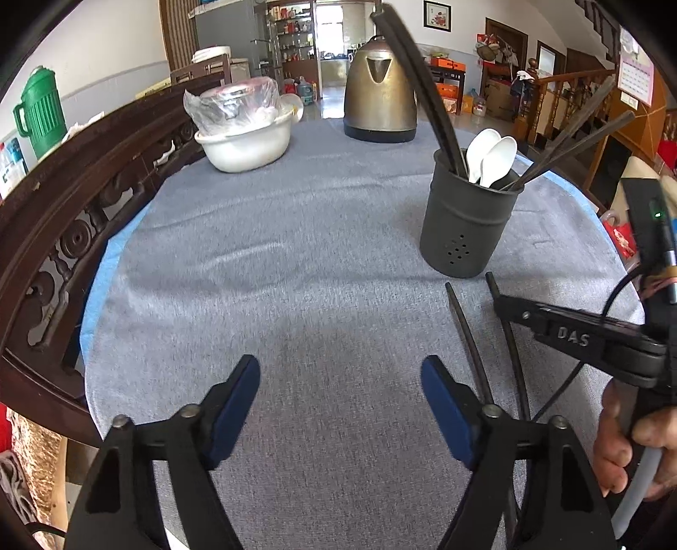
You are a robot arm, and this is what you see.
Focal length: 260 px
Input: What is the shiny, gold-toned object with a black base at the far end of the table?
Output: It is a kettle.
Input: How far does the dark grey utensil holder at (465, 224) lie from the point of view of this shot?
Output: I'd estimate 18.0 cm.
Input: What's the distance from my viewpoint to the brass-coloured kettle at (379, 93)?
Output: I'd say 36.7 cm.
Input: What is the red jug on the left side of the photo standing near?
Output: The jug is green, not red; it's near the carved wooden furniture
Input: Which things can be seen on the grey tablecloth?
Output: A kettle, a bowl, a utensil holder with spoons, and black chopsticks or sticks
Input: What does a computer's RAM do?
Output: It temporarily holds the data and programs that the computer is currently using.
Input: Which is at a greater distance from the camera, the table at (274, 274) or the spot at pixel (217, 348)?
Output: The more distant is the table at (274, 274).
